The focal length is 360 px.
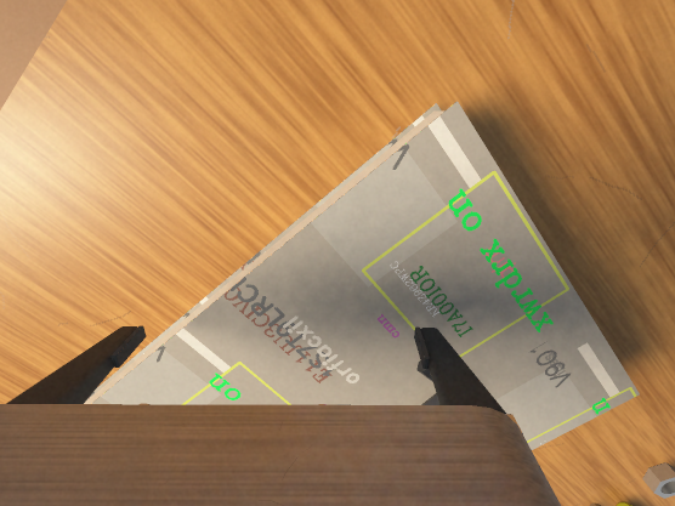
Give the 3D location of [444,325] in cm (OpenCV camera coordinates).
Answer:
(3.9, 2.7, 12.8)

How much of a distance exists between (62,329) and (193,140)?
105 millimetres

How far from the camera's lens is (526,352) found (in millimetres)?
132

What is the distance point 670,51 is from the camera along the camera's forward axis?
119mm

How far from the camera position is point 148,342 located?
16.1 cm

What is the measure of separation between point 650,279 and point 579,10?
0.110 m

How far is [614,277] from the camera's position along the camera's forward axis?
148mm

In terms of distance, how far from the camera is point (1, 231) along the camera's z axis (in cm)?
14.3

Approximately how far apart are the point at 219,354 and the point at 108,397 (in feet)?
0.164

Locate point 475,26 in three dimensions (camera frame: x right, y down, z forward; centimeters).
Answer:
(4.4, -7.2, 11.7)

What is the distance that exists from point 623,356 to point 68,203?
24.7 cm

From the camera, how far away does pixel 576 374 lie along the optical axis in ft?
0.446

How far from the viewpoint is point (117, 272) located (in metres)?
0.149

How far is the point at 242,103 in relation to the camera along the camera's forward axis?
126 mm
